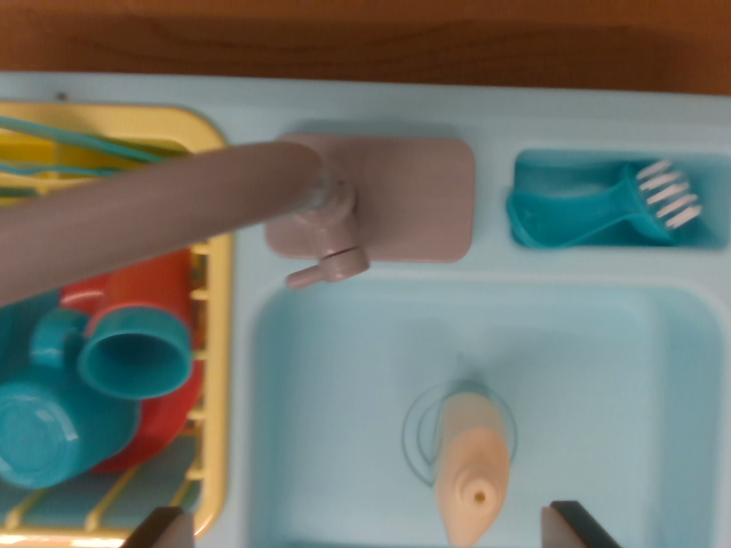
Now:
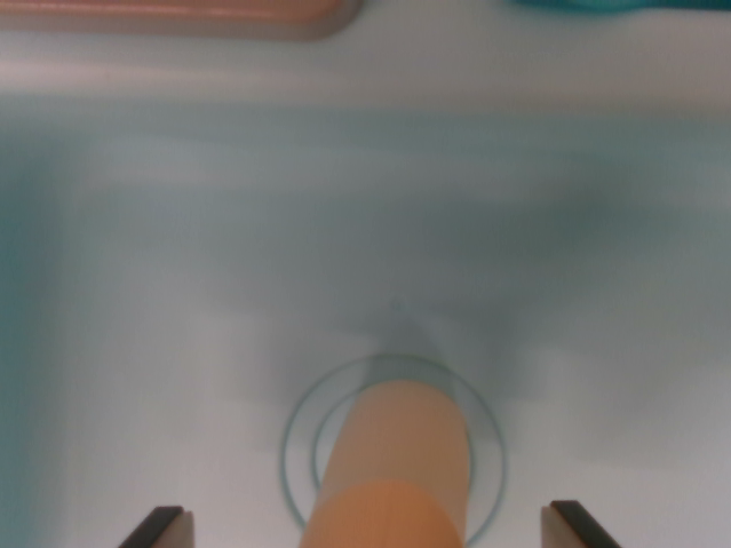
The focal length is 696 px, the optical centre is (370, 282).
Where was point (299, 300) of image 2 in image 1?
[410, 354]
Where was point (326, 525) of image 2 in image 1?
[456, 446]
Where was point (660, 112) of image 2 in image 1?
[577, 281]
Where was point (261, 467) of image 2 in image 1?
[392, 441]
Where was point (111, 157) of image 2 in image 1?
[320, 288]
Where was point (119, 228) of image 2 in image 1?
[321, 321]
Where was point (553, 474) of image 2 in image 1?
[541, 439]
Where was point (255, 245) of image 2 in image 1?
[389, 328]
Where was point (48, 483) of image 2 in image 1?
[285, 453]
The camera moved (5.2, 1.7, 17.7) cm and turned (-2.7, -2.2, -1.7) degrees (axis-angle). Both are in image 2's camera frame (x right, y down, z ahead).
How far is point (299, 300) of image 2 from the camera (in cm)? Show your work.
In image 1: (410, 354)
Lens distortion: small
With the camera's turn undone = (410, 354) rotated by (2.7, 2.2, 1.7) degrees = (435, 323)
Disparity in x = 435 - 299 = 136 px
Pixels from centre = 435 - 370 = 65 px
Depth = (focal length * move right - pixels from centre * move ahead) / disparity = (696 * 5.2 - 65 * 17.7) / 136 = (3619.2 - 1150.5) / 136 = 2468.7 / 136 = 18.2 cm
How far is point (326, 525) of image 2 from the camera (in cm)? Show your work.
In image 1: (456, 446)
Lens distortion: small
With the camera's turn undone = (456, 446) rotated by (2.7, 2.2, 1.7) degrees = (478, 415)
Disparity in x = 478 - 326 = 152 px
Pixels from centre = 478 - 370 = 108 px
Depth = (focal length * move right - pixels from centre * move ahead) / disparity = (696 * 5.2 - 108 * 17.7) / 152 = (3619.2 - 1911.6) / 152 = 1707.6 / 152 = 11.2 cm
